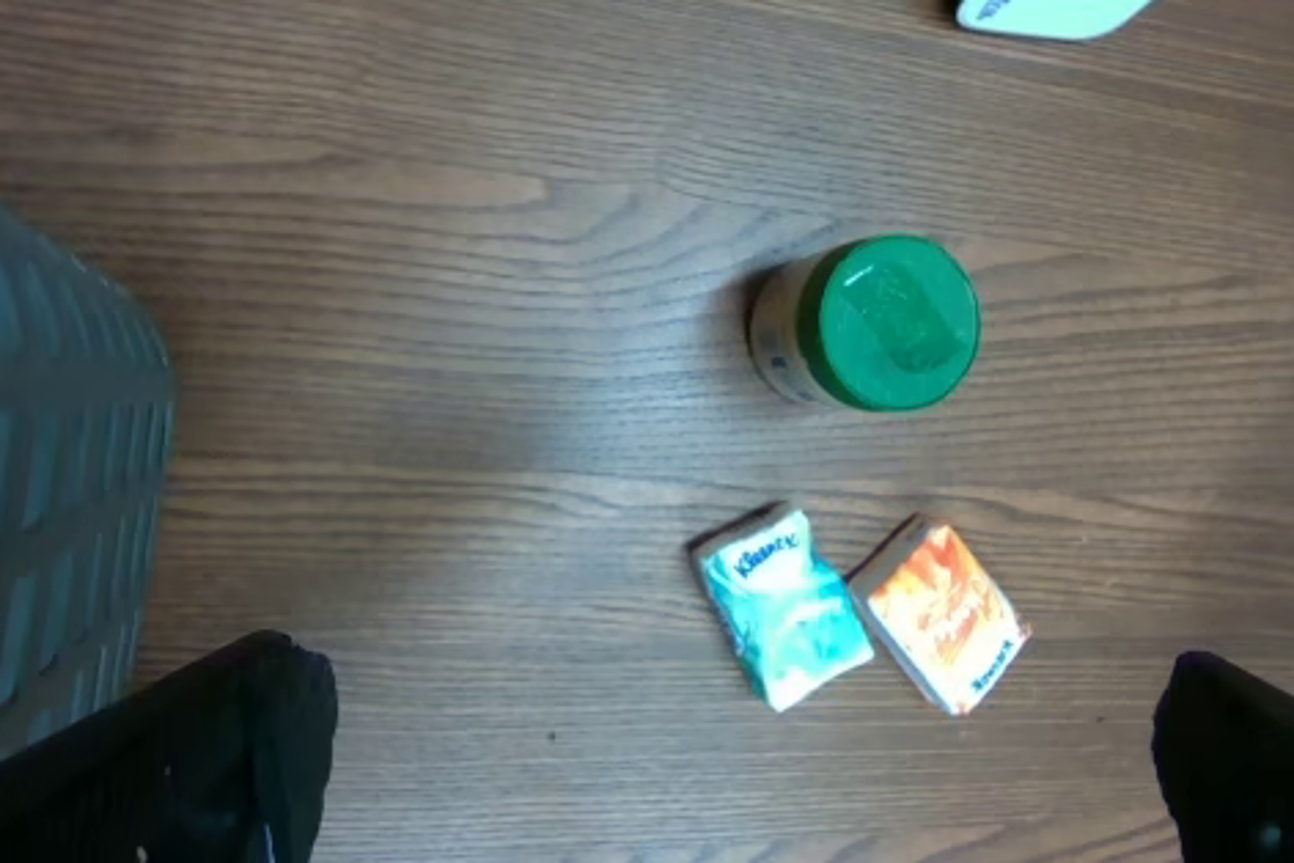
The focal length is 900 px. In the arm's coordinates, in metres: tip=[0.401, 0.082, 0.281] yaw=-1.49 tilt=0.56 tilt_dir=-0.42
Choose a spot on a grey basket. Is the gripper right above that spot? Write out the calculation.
Grey basket: at (12, 380)
Where the gripper would land: (531, 466)
Error right in the picture: about -0.112 m
Error up in the picture: about 0.032 m
Picture right, in the arm's axes = (cos(yaw), sin(yaw)) = (cos(-1.49), sin(-1.49)) = (0.081, -0.997)
Picture up, in the arm's axes = (-sin(yaw), cos(yaw)) = (0.997, 0.081)
Move = error right * picture right + error up * picture up = -0.112 * (0.081, -0.997) + 0.032 * (0.997, 0.081) = (0.023, 0.114) m
New position = tip + move = (0.401, 0.082) + (0.023, 0.114) = (0.424, 0.196) m
Distance to move = sqrt(0.023^2 + 0.114^2) = 0.116 m
Lined up (within 0.02 m)? 0.116 >= 0.02, so no
